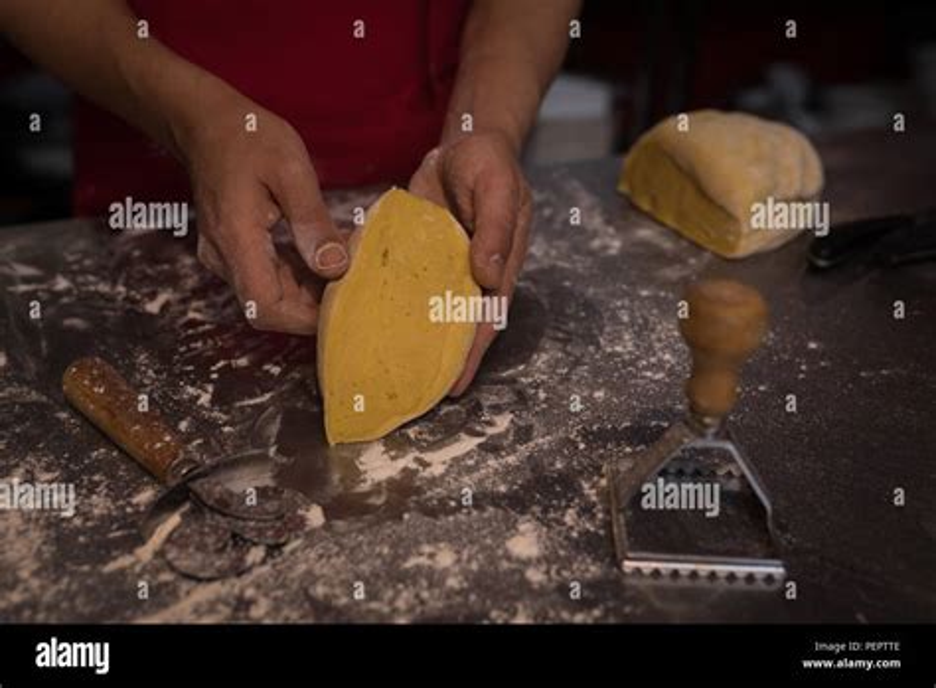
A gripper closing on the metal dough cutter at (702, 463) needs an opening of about 2 inches.
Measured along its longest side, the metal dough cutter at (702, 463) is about 5 inches.
